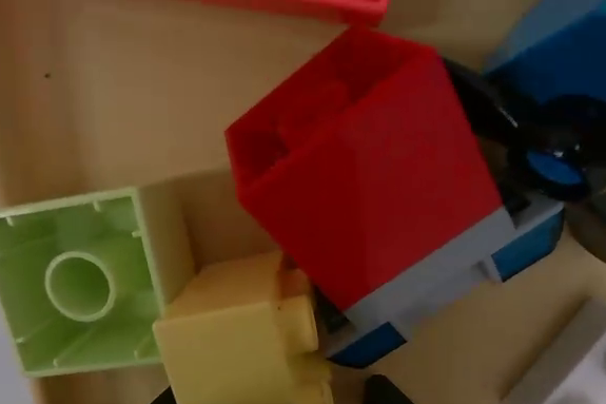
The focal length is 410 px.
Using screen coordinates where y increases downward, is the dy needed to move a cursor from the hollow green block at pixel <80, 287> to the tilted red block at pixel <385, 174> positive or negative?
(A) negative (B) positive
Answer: A
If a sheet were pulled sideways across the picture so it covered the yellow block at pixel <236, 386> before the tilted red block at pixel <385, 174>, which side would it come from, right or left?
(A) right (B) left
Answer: B
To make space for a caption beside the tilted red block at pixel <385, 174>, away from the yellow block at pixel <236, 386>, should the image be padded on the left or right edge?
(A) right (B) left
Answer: A
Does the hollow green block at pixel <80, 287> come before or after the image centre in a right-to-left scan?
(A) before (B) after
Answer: B
